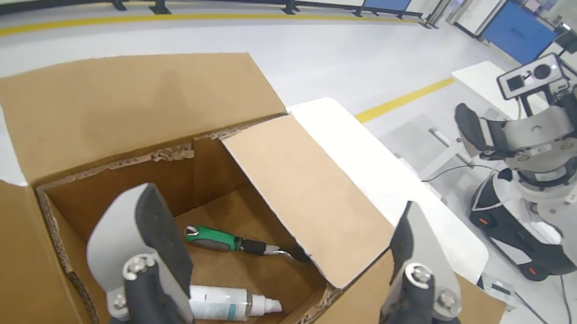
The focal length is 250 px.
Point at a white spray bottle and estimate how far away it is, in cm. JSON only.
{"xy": [227, 305], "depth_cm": 30.6}
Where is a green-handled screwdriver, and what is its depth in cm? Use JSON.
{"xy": [219, 240], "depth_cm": 36.7}
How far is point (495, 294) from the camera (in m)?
1.233
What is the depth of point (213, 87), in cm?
32.4
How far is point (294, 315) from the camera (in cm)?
32.3
